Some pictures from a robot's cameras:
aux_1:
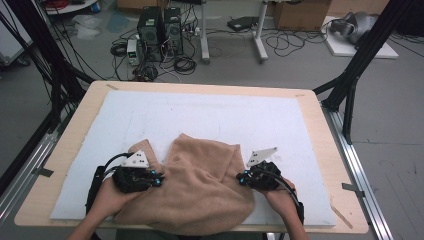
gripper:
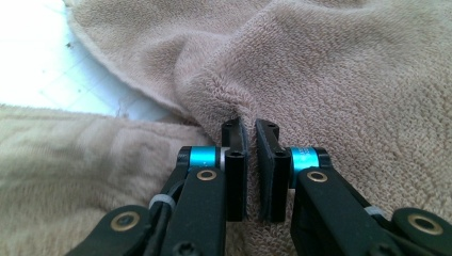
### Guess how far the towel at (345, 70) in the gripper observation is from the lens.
13 centimeters.

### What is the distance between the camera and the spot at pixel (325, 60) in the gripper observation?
Estimated at 14 centimeters.

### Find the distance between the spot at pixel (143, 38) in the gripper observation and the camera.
Approximately 17 centimeters.

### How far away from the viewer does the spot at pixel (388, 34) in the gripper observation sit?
Around 15 centimeters.

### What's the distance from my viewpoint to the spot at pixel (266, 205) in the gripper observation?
I'd say 8 centimeters.

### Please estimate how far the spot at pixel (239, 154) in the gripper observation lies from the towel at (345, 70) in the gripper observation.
I get 9 centimeters.

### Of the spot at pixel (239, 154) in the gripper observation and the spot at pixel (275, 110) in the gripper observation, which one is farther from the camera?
Looks like the spot at pixel (275, 110) in the gripper observation.

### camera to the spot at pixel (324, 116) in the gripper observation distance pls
Approximately 12 centimeters.

